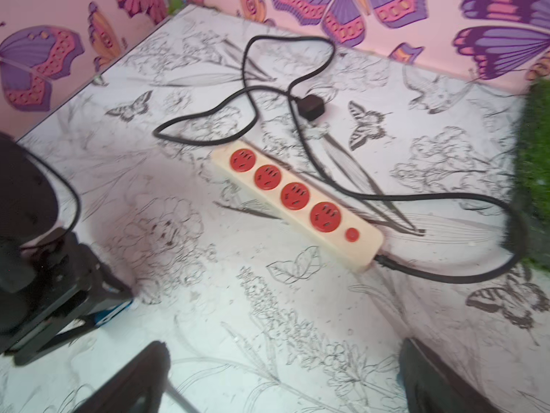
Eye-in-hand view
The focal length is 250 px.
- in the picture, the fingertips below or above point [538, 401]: Above
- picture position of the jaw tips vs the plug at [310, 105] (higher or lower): Lower
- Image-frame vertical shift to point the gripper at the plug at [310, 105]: Up
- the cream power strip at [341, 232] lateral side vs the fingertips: Right
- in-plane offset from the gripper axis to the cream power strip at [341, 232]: Right: 0.064 metres and down: 0.052 metres
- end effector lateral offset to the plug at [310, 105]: Right: 0.035 metres
